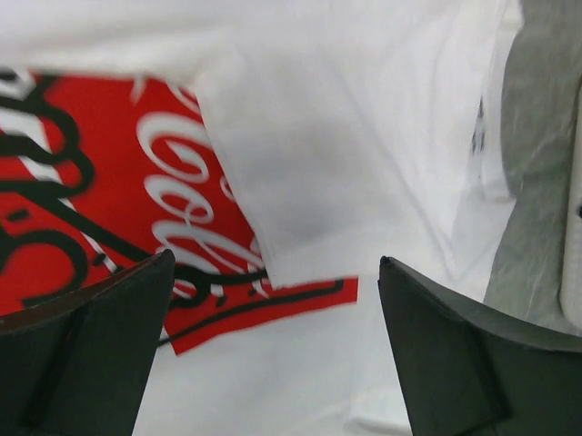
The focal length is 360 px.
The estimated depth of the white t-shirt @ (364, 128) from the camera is 0.248 metres.
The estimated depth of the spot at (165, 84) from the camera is 0.185 metres.
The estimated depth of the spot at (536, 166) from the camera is 0.351 metres.
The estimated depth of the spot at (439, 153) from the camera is 0.285 metres.
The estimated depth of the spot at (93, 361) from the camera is 0.089 metres.
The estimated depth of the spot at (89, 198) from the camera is 0.177 metres.
